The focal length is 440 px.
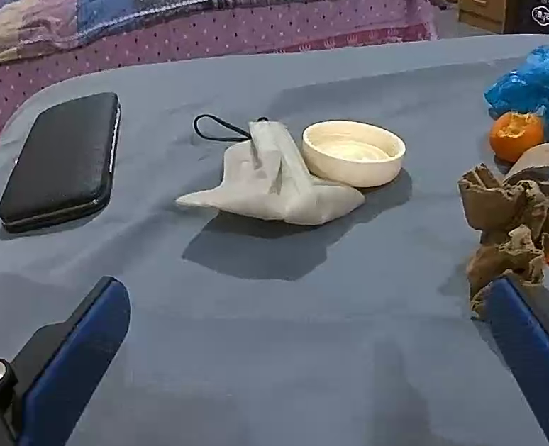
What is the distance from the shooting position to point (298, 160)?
234 millimetres

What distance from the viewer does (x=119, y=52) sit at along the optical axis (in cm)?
95.5

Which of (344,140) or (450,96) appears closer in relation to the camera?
(344,140)

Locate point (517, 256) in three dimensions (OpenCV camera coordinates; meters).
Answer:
(0.090, 0.015, 0.146)

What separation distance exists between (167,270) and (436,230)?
138mm

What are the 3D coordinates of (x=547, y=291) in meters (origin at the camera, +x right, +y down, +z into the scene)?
(0.123, 0.036, 0.172)

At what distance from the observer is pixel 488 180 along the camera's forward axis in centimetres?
16.5

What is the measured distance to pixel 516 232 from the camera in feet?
0.490

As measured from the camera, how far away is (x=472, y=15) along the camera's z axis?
2175 mm

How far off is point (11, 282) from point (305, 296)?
0.161 m

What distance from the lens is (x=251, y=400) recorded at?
0.158m

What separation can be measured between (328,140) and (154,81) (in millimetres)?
212

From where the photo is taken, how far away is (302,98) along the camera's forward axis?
32.4 centimetres

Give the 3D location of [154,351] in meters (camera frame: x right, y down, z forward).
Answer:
(-0.051, 0.056, 0.178)

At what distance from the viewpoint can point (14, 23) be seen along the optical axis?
0.901m

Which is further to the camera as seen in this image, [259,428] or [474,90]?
[474,90]

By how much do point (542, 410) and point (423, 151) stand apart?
218 millimetres

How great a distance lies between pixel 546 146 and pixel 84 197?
277 millimetres

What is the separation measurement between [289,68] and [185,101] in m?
0.099

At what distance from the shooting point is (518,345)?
92mm

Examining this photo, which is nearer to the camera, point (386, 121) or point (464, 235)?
point (464, 235)

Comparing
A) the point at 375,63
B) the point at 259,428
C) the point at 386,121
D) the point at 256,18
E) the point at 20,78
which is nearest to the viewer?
the point at 259,428

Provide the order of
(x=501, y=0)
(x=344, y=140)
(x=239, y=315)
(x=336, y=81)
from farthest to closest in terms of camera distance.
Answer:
(x=501, y=0) → (x=336, y=81) → (x=344, y=140) → (x=239, y=315)
